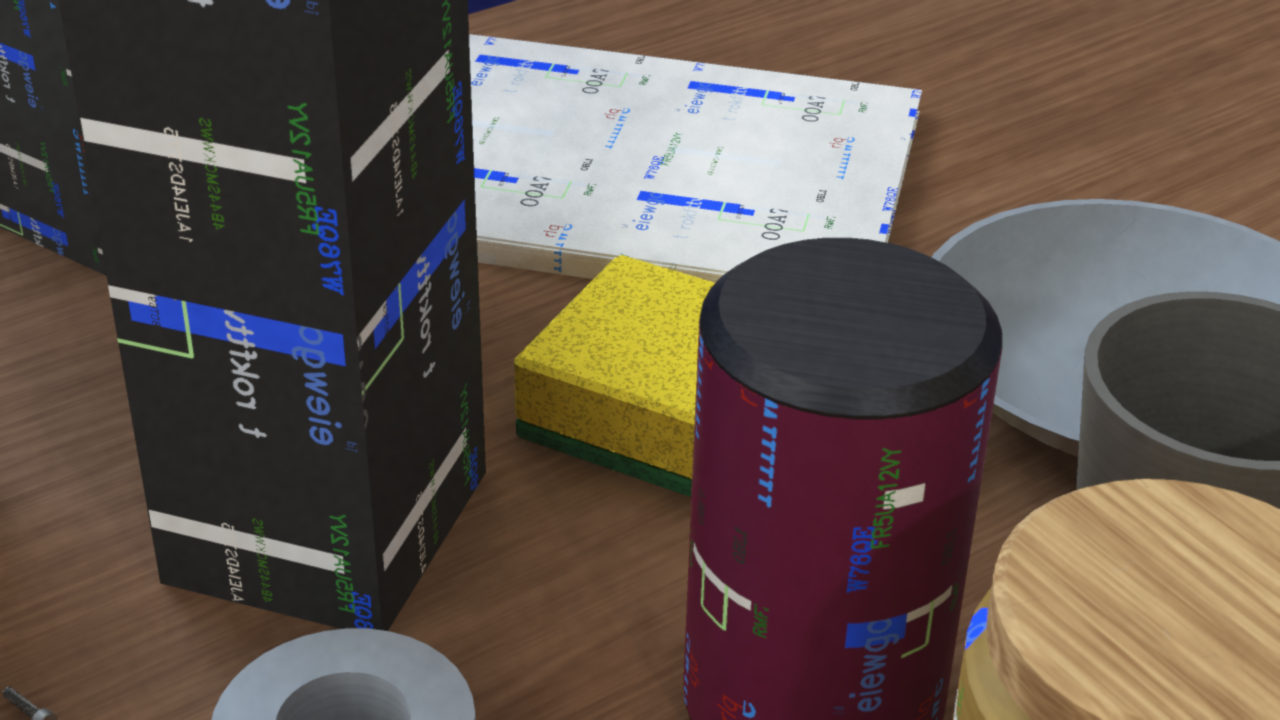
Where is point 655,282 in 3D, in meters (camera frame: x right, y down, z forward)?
(0.005, -0.024, 0.591)

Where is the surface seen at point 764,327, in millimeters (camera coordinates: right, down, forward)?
(27, -7, 411)

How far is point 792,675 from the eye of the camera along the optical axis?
1.439ft

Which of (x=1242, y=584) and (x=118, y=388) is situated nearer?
(x=1242, y=584)

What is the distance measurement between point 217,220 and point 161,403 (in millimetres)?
63

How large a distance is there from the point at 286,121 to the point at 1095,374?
0.190m

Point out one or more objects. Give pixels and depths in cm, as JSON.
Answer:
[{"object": "can", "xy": [834, 482], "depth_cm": 40.4}]

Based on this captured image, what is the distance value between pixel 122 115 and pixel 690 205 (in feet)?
0.884

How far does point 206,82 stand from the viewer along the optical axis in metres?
0.418

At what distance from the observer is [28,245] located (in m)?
0.656

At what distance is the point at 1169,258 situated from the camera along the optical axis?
2.073 feet

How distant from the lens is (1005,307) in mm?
619

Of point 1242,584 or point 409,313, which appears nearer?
point 1242,584

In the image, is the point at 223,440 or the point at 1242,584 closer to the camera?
the point at 1242,584

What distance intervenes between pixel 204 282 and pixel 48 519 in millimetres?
127

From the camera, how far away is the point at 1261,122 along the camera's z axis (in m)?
0.741

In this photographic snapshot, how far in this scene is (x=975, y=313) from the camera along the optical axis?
416mm

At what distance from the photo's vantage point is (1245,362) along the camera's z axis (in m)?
0.470
